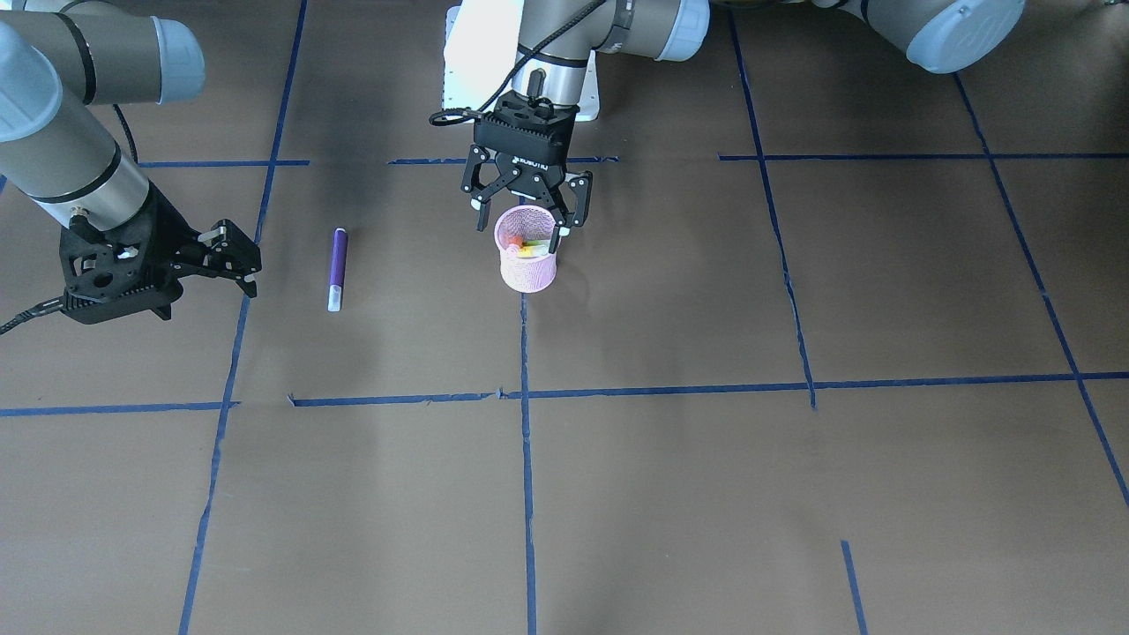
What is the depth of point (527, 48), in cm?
60.3
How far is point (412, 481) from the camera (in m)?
0.79
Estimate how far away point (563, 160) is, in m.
0.67
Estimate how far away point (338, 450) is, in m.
0.80
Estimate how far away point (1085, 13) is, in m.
1.20
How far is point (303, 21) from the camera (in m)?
1.10
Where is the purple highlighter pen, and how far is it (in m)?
(338, 277), 0.882 m
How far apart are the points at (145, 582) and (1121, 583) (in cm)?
119.7
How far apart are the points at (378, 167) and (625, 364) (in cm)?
50.8
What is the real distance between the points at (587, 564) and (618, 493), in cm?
9.4
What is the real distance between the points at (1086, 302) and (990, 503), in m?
0.38
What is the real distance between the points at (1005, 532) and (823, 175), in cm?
57.9
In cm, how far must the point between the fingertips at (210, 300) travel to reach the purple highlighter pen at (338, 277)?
22.6
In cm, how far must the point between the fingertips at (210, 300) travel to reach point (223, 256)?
7.1
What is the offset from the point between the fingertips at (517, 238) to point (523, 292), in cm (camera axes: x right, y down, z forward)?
-0.3, 5.9, 14.9
